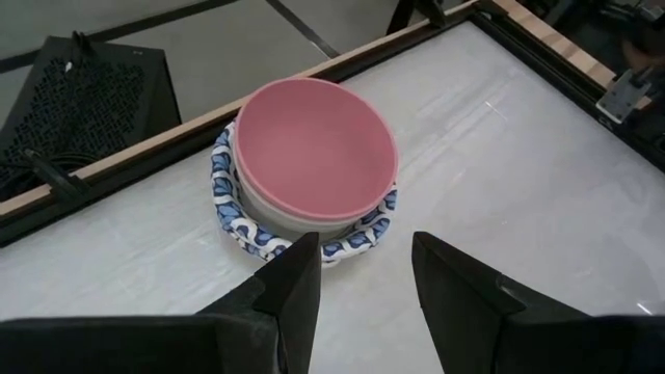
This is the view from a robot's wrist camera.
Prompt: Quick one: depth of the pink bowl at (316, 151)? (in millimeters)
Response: Roughly 332 mm

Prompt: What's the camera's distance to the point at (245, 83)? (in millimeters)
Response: Roughly 1442 mm

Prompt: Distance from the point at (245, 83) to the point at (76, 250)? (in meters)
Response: Roughly 1.255 m

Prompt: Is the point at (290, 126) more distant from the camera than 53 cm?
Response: No

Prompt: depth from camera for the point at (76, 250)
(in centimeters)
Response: Roughly 30.5 cm

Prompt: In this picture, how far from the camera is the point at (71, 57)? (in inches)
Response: Roughly 28.3 in

